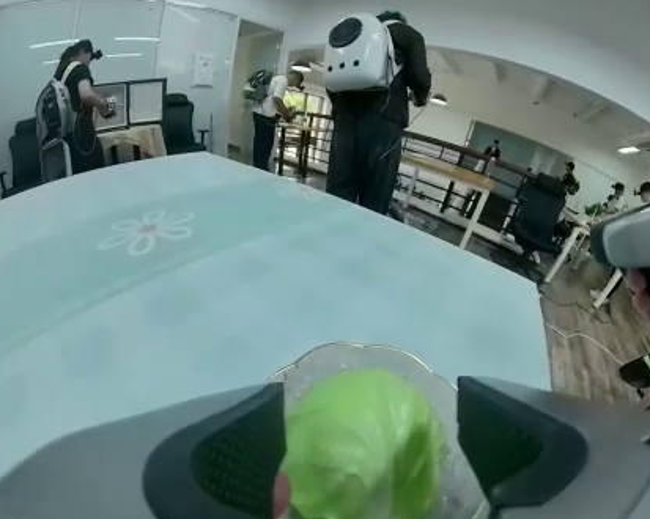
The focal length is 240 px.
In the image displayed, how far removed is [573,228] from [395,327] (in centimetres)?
296.7

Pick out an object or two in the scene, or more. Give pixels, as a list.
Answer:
- cabbage (361, 423)

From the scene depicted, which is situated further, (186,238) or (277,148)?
(277,148)

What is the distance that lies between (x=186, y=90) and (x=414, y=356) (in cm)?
427.1

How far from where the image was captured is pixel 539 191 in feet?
6.109

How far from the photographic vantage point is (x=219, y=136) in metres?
3.632

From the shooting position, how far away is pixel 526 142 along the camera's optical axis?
324.1 cm

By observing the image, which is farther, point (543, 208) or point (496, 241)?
point (496, 241)

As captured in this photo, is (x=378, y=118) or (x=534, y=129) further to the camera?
(x=534, y=129)

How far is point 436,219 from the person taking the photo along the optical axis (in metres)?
2.964

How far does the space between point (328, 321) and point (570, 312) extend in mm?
2753

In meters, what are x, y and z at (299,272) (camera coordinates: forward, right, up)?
(0.324, -0.034, -0.018)

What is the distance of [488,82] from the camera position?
313.2 centimetres

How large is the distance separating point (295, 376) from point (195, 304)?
14.9cm

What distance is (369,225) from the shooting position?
1.592 ft

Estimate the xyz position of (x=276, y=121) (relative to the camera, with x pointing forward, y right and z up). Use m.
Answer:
(3.008, -0.700, 1.858)

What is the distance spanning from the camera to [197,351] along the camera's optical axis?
204 mm

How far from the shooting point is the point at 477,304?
301 mm
